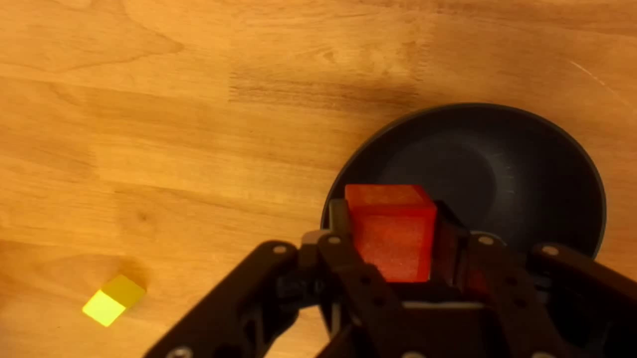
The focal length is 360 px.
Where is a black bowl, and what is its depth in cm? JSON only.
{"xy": [548, 164], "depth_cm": 23.0}
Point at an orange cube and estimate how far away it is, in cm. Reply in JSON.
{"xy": [391, 248], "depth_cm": 15.4}
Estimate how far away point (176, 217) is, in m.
0.318
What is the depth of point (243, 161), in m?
0.291
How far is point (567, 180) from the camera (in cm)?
22.3
